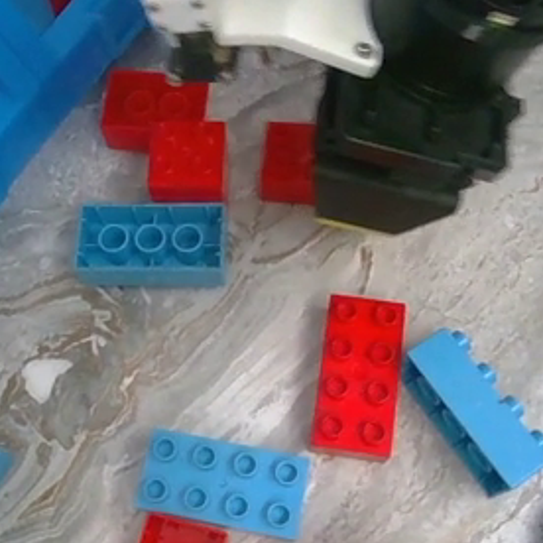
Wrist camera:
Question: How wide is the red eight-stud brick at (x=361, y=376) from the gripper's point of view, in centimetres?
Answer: 3.1 centimetres.

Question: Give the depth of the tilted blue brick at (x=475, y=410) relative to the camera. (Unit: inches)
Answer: 11.4 inches.

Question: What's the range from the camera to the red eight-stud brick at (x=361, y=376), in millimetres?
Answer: 309 millimetres.

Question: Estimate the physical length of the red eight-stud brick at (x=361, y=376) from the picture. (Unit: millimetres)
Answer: 63 millimetres.

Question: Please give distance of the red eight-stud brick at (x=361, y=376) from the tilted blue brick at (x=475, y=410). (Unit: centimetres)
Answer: 4.6 centimetres.

